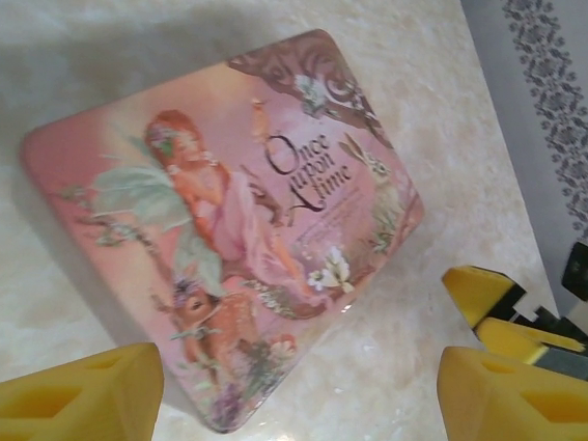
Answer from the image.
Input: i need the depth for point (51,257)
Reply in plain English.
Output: Measured from the camera, point (51,257) is 253 mm away.
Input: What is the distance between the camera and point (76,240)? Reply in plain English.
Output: The camera depth at point (76,240) is 186 mm.
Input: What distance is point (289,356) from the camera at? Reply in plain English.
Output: Point (289,356) is at a depth of 241 mm.
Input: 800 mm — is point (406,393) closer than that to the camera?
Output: Yes.
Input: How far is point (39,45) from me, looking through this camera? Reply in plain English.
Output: The camera sees point (39,45) at a depth of 274 mm.
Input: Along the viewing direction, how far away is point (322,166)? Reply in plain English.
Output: The distance from the camera to point (322,166) is 290 mm.
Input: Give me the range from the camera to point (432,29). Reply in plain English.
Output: Measured from the camera, point (432,29) is 608 mm away.
